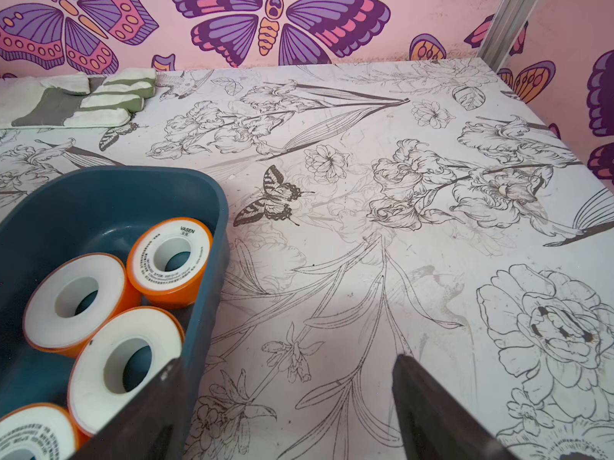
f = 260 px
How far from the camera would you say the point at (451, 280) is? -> It's roughly 23.4 cm from the lens.
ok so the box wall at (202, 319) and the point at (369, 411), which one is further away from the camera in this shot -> The point at (369, 411).
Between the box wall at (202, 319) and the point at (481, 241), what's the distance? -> Looks like 25.4 cm.
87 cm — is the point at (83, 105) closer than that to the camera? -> Yes
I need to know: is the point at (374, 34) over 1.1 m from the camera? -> No
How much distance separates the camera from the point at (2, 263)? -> The depth is 16.8 cm.
